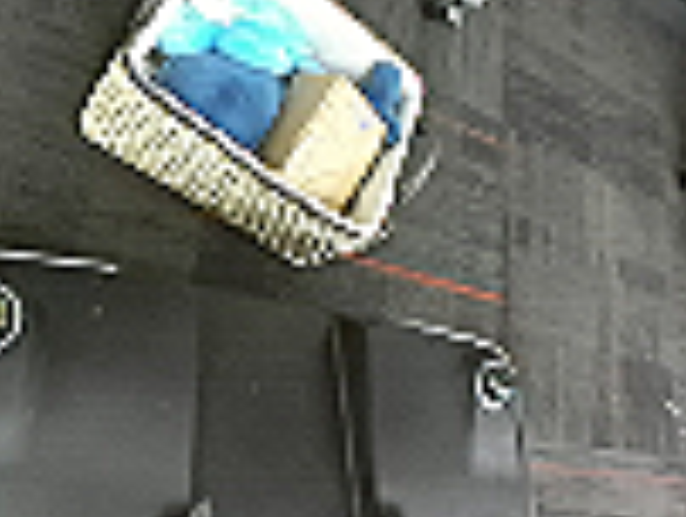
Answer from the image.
1. What depth would a depth sensor at the camera report for point column 675, row 391? I need it in inches.
Roughly 59.2 inches
2. depth of point column 573, row 17
I need it in inches.
Roughly 61.4 inches
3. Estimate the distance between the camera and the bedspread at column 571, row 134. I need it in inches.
I can't see the bedspread here.
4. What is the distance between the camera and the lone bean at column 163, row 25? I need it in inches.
I can't spot any lone bean.
5. Say the depth of the basket at column 213, row 173. I need it in inches.
Roughly 29.5 inches
